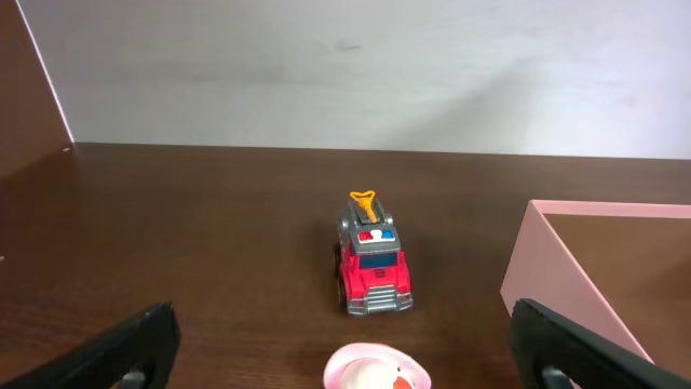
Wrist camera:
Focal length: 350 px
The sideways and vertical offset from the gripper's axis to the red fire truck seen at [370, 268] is 2 centimetres right and 11 centimetres down.
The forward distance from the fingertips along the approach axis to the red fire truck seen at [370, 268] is 17 centimetres.
